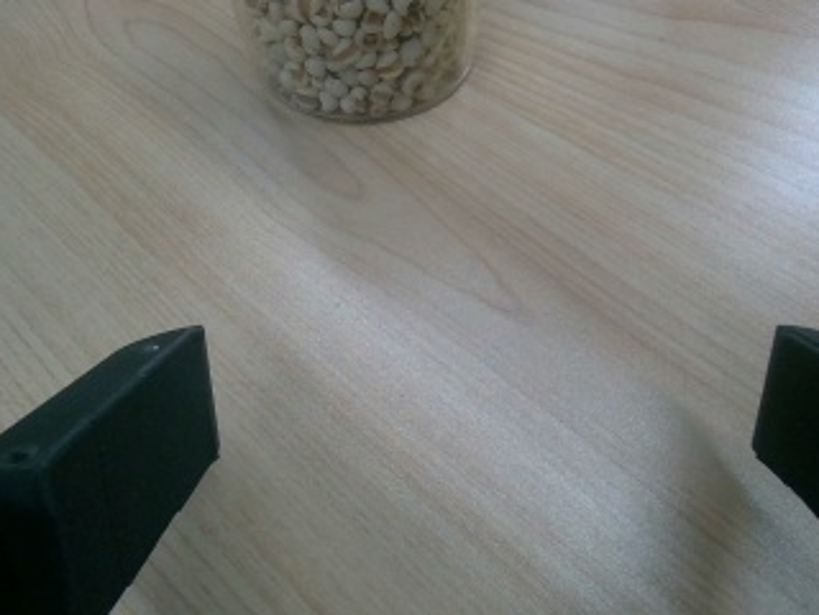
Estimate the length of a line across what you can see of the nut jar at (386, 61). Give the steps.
Real size ~ 6.1 cm
Opposite edges: (264, 61), (469, 61)
Size in the image = 469 - 264 = 205 px
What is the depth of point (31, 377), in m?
0.13
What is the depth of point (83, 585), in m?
0.06
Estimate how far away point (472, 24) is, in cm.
16.5
